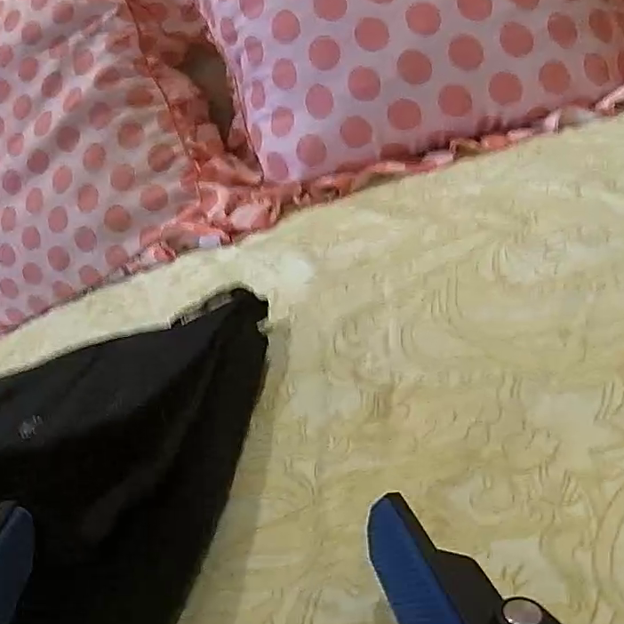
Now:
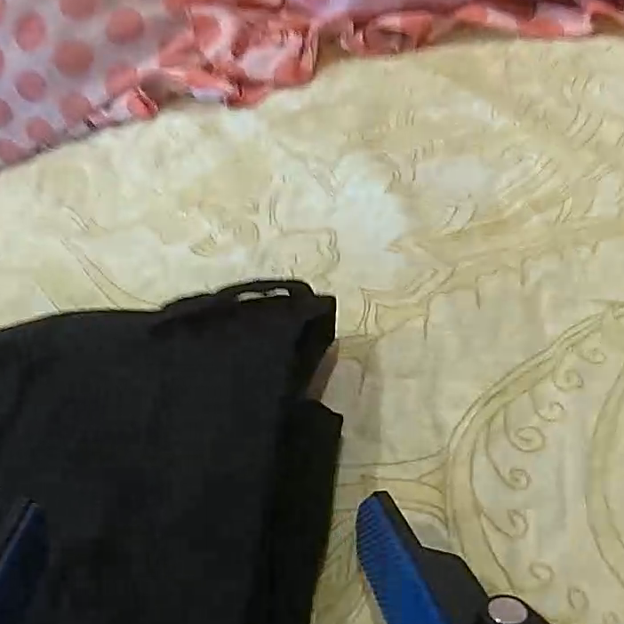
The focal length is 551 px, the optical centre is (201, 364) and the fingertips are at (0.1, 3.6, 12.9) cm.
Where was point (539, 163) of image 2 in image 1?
[399, 232]
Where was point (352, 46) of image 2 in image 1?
[302, 202]
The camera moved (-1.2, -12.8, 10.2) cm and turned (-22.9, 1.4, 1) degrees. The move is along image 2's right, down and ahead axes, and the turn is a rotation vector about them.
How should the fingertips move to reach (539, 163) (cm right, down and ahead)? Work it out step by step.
Match in image 1: (399, 232)
Lens distortion: too large to triangulate
Depth ≈ 16.2 cm
Right of the camera ≈ 12.2 cm
Down from the camera ≈ -7.3 cm
From the fingertips = (right, down, depth) − fingertips = (12.2, -7.3, 16.2) − (0.1, 3.6, 12.9) = (12.1, -10.9, 3.3) cm
Is that point where the fingertips would close? no
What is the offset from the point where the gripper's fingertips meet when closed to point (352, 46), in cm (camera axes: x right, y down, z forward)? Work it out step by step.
Match in image 1: (302, 202)
Lens distortion: too large to triangulate
Depth ≈ 25.8 cm
Right of the camera ≈ 8.3 cm
Down from the camera ≈ -17.4 cm
From the fingertips = (right, down, depth) − fingertips = (8.3, -17.4, 25.8) − (0.1, 3.6, 12.9) = (8.2, -21.0, 12.9) cm
Is that point where the fingertips would close? no
